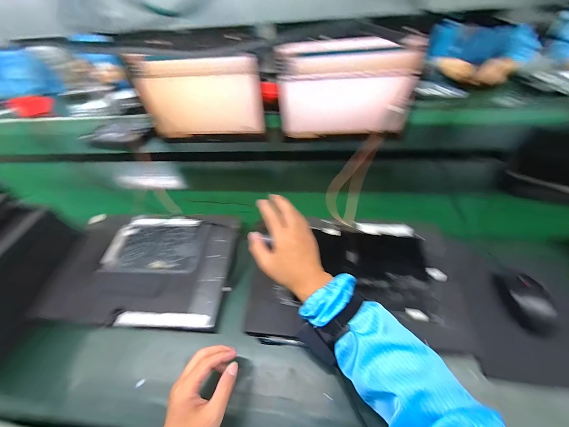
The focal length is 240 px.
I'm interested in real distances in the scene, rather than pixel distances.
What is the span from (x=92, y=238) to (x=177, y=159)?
0.485 meters

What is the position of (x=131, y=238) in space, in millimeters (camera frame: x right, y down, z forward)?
(-355, 58, 560)

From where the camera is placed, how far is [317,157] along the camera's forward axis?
827 millimetres

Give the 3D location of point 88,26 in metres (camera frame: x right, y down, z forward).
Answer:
(-0.252, -0.240, 0.309)

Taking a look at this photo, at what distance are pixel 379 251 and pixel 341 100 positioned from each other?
454mm

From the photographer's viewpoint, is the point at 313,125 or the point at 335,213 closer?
the point at 335,213

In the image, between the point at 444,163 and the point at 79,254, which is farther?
the point at 444,163

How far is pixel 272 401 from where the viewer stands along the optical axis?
1.281 ft

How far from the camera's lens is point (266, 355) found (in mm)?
427

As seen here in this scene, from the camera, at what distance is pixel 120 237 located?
0.566m

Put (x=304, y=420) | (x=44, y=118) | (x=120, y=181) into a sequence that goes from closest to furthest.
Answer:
1. (x=304, y=420)
2. (x=120, y=181)
3. (x=44, y=118)

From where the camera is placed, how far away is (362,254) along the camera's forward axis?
0.773m

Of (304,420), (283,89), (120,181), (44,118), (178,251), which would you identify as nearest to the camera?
(304,420)

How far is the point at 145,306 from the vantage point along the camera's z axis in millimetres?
469

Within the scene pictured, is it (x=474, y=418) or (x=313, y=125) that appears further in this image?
(x=313, y=125)

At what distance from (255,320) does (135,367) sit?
8.87 inches

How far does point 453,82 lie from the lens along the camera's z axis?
3.386 ft

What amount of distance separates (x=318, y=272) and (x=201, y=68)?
1.939ft

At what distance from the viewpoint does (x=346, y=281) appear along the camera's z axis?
37.0 cm

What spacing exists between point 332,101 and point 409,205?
365 millimetres

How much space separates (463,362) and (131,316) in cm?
58.7

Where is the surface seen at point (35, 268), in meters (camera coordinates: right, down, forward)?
(-0.500, 0.110, 0.485)

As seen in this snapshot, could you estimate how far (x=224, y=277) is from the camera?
19.66 inches
